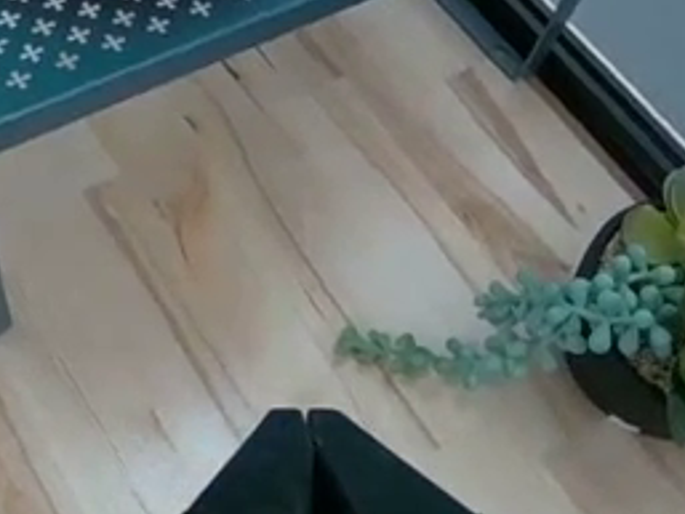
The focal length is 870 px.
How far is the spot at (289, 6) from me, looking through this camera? 29.0 cm
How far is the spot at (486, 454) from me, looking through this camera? 37.5 cm
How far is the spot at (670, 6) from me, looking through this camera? 193.5 cm
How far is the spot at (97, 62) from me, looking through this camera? 26.1 cm
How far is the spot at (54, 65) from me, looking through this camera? 25.8 cm
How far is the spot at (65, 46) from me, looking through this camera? 26.2 cm
